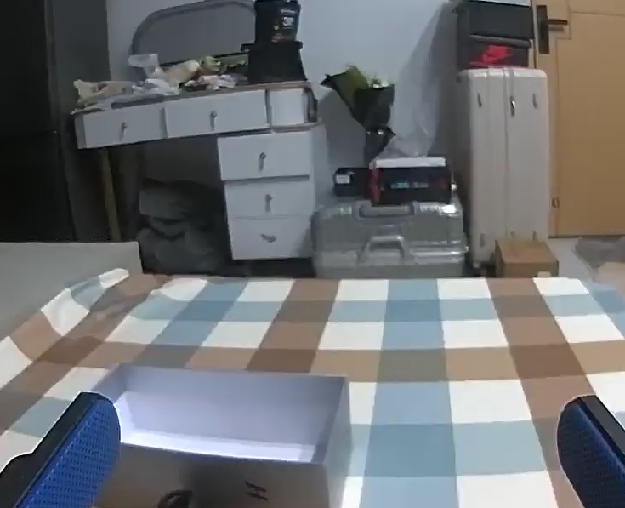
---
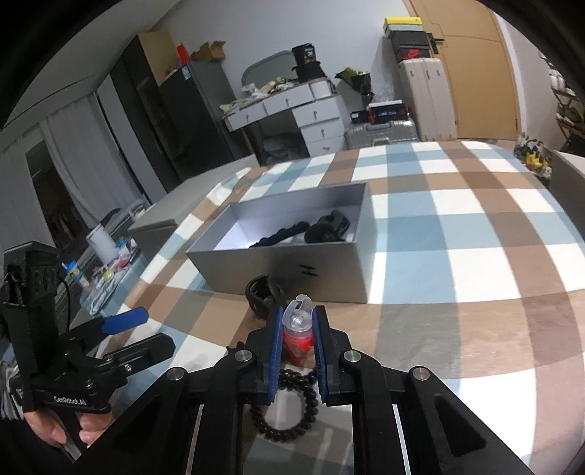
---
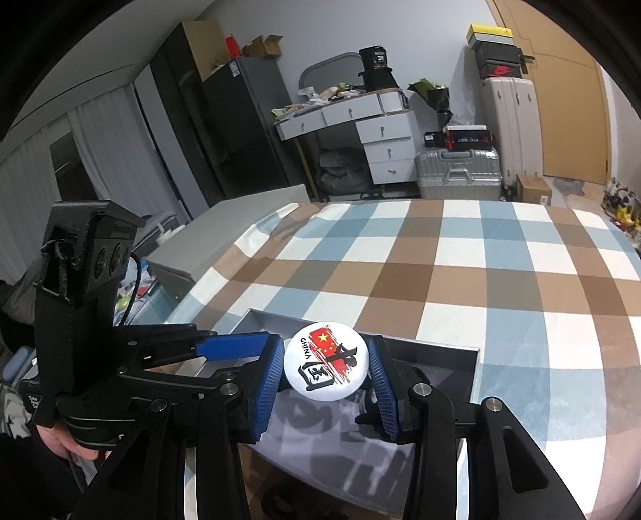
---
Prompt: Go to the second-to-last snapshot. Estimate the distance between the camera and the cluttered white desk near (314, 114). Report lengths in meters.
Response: Roughly 1.43 m

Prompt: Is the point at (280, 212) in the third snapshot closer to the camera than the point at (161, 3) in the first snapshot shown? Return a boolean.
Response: True

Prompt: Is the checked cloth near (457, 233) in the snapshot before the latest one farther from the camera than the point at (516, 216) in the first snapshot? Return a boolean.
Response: False

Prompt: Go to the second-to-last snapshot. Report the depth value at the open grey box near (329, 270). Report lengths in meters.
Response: Roughly 0.16 m

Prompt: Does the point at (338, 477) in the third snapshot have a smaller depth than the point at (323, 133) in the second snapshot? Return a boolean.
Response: True

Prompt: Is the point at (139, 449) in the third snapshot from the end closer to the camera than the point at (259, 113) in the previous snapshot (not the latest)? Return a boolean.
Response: True

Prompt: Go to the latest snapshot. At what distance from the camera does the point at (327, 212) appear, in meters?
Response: Roughly 0.48 m

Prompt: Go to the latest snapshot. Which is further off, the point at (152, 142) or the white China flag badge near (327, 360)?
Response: The point at (152, 142)

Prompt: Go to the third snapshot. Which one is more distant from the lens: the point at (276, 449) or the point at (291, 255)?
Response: The point at (291, 255)

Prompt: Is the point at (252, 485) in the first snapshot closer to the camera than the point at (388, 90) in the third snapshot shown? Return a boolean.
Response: True

